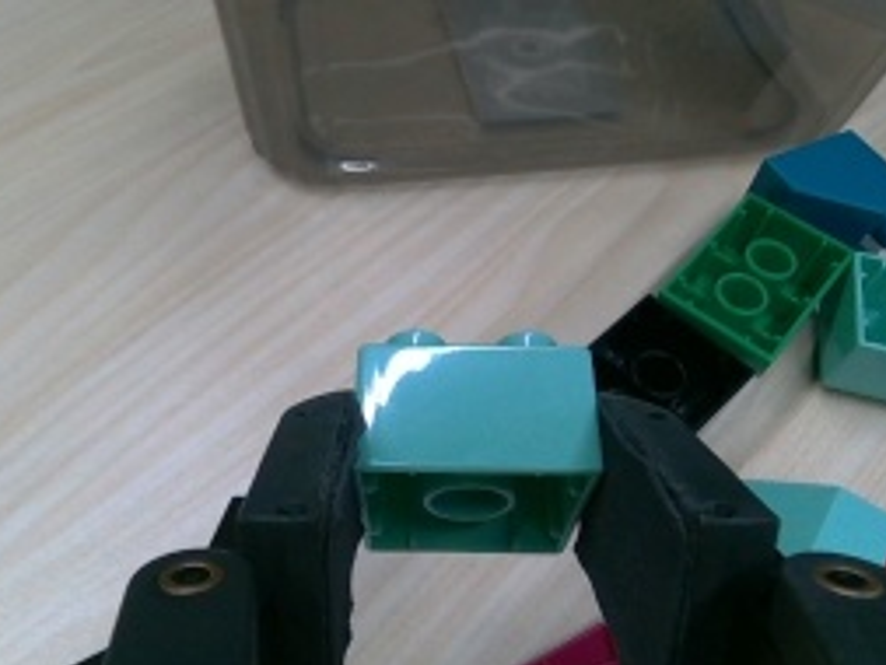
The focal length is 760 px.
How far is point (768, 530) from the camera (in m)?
0.073
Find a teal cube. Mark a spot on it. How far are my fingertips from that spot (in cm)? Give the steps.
Where the fingertips would meet: at (477, 463), depth: about 11.2 cm
Teal cube: at (478, 446), depth: about 9.5 cm
Forward = object depth - fingertip depth = 9.5 - 11.2 = -1.7 cm
Right of the fingertips: about -0.2 cm
Down from the fingertips: about -0.3 cm
Straight-line distance = sqrt(forward^2 + right^2 + down^2) = sqrt((-1.7)^2 + (-0.2)^2 + (-0.3)^2) = 1.7 cm
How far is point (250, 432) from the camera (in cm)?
19.1
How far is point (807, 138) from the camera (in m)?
0.241
